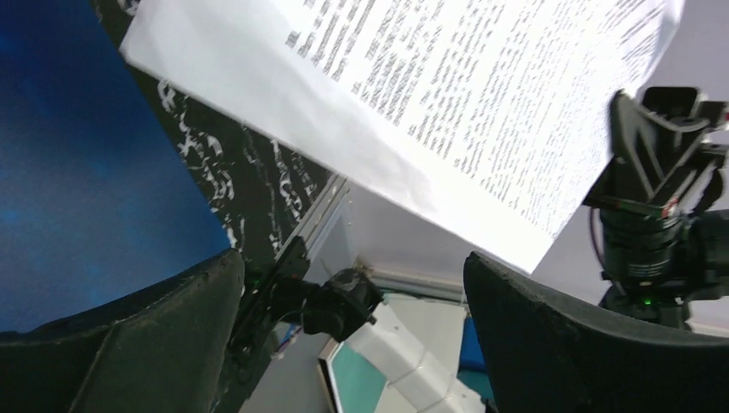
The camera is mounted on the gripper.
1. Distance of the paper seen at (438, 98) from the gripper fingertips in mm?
about 69 mm
